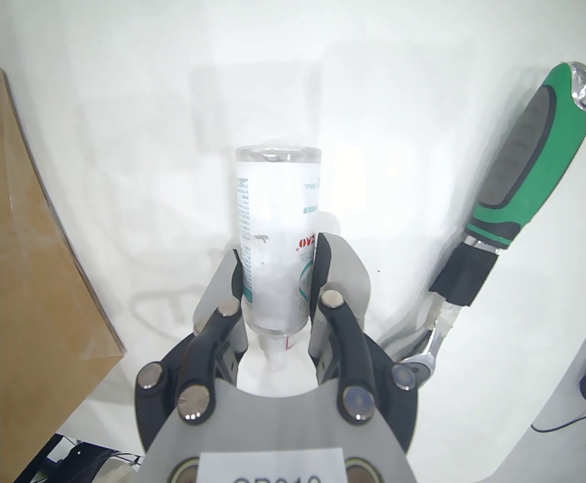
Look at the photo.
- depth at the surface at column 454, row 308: 0.122 m.
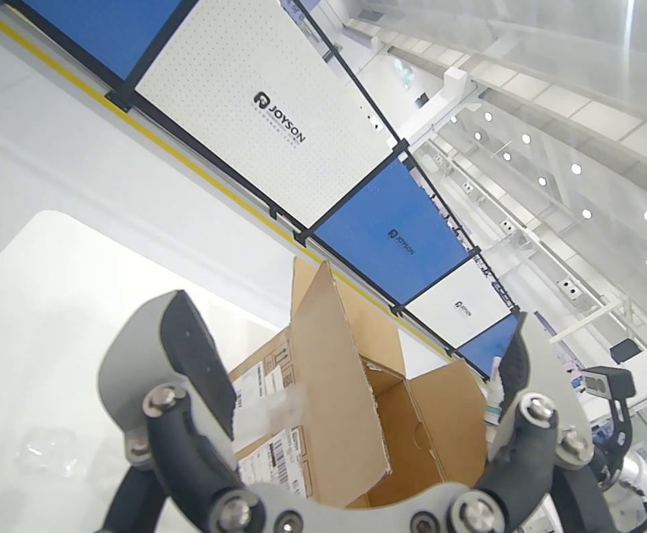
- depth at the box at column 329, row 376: 0.312 m.
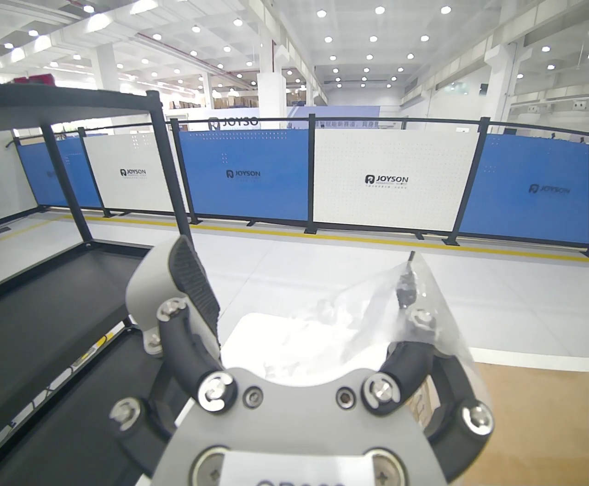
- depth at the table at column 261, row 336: 0.458 m.
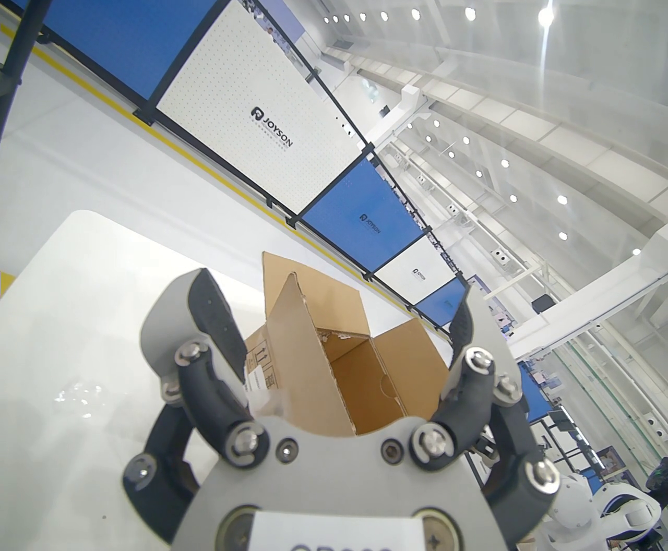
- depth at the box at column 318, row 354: 0.300 m.
